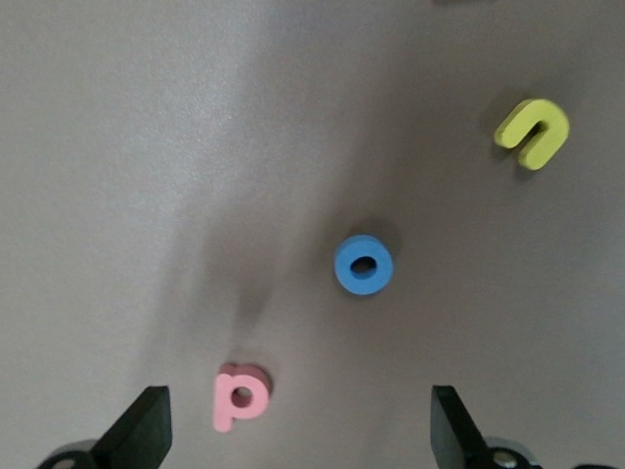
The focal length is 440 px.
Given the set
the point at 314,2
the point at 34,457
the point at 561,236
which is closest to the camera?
the point at 314,2

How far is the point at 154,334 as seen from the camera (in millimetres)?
205

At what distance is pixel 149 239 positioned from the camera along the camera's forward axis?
7.57 inches

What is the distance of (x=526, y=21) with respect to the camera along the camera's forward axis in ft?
0.55

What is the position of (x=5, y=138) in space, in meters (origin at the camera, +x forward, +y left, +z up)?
(0.181, 0.123, 0.039)

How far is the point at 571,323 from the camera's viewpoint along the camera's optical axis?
0.20 meters

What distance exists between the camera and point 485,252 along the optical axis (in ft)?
0.64

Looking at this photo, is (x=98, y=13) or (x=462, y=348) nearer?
(x=98, y=13)

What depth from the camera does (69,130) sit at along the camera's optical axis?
18.0cm

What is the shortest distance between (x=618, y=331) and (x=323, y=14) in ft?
0.65

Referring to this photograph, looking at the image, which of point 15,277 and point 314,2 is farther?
point 15,277

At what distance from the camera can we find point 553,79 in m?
0.17

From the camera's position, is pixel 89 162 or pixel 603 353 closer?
pixel 89 162

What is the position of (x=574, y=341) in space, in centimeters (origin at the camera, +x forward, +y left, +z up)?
(20.6, -12.6, -5.1)

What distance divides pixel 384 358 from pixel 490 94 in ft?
0.41

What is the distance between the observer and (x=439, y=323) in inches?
8.02

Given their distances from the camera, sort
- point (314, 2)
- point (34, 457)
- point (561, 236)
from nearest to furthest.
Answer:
1. point (314, 2)
2. point (561, 236)
3. point (34, 457)

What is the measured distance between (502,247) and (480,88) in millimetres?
69

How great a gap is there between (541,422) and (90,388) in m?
0.22

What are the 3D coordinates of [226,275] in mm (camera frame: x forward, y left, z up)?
(197, 38, -18)

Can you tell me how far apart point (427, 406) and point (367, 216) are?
102mm

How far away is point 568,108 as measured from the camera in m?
0.18

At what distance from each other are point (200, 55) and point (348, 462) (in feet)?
0.67
